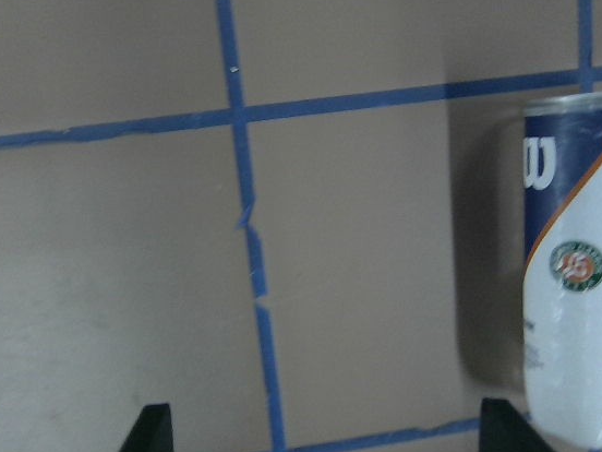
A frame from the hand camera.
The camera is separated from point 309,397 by 362 millimeters.
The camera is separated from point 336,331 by 356 millimeters.
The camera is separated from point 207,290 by 342 millimeters.
